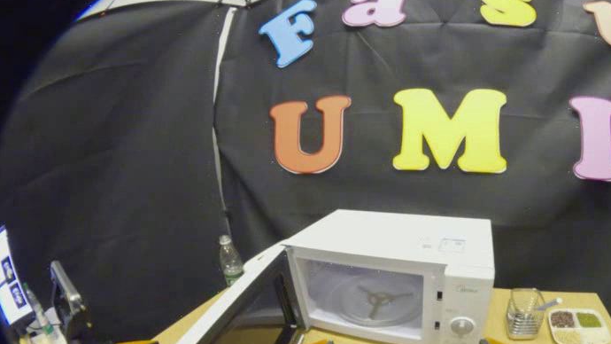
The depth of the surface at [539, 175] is 620 mm.
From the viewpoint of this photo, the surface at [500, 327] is 431 mm away.
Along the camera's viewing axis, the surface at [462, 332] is 338 mm out.
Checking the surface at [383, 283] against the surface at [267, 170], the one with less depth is the surface at [383, 283].
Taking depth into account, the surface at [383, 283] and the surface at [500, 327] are 336 mm apart.
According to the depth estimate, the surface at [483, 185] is 734 mm from the camera.
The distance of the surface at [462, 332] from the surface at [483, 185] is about 558 mm.
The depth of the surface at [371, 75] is 929 mm.
